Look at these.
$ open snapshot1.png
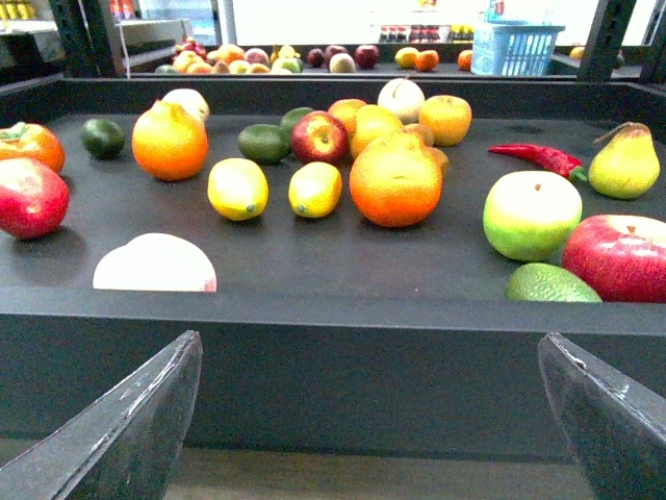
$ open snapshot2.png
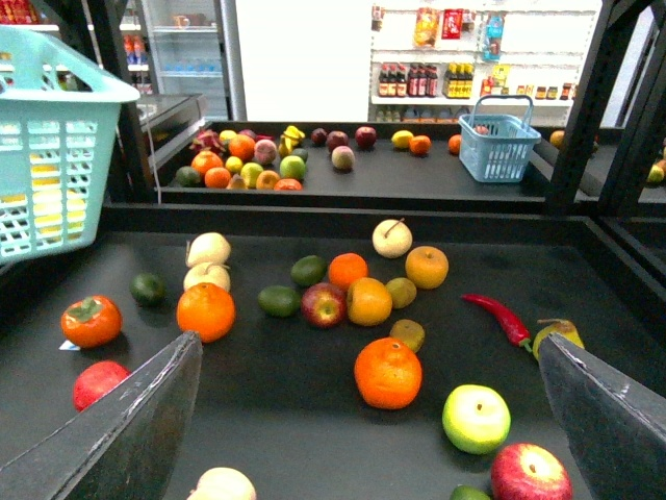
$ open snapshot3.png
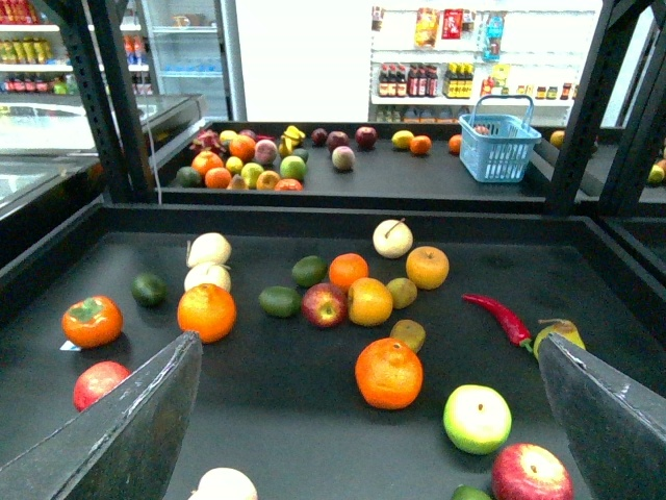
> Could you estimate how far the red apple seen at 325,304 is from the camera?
The camera is 28.2 inches from the red apple seen at 325,304.
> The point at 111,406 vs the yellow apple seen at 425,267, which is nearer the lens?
Closer: the point at 111,406
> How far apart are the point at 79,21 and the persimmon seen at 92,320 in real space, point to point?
~23.3 inches
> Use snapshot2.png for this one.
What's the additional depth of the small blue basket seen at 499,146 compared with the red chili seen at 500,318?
24.4 inches, approximately.
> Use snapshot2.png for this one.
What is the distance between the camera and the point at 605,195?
Its depth is about 40.8 inches.
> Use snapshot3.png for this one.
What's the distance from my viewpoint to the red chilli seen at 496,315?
30.5 inches.
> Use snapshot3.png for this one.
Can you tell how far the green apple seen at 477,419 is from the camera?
Close to 20.6 inches.
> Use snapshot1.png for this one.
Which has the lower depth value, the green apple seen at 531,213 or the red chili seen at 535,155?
Looks like the green apple.
